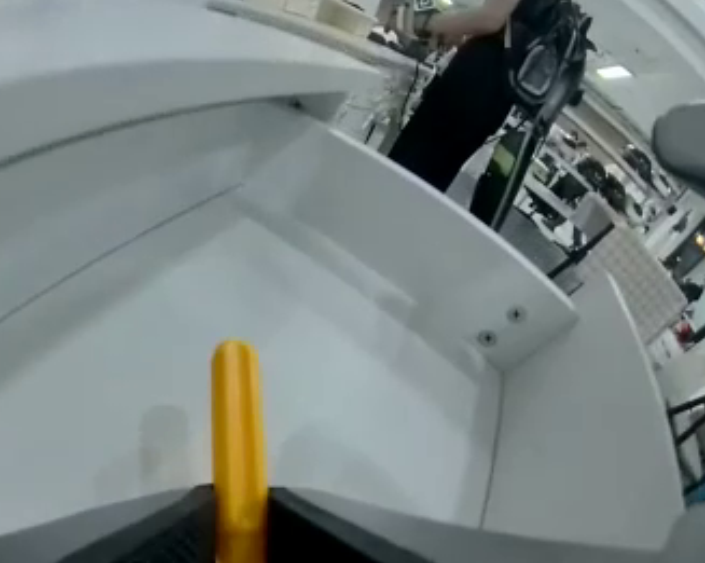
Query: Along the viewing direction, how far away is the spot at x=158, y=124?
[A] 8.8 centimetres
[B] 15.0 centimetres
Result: B
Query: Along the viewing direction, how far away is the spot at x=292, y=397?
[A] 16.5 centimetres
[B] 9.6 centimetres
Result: A
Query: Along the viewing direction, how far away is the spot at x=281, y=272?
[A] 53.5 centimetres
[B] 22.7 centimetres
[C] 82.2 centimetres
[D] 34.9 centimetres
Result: B
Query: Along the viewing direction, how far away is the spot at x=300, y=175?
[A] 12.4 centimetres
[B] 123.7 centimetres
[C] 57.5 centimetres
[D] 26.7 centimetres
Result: D
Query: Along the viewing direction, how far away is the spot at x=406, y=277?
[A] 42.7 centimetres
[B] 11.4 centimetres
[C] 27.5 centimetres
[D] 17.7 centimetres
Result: C
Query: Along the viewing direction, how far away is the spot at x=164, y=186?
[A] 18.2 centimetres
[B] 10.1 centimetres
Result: A
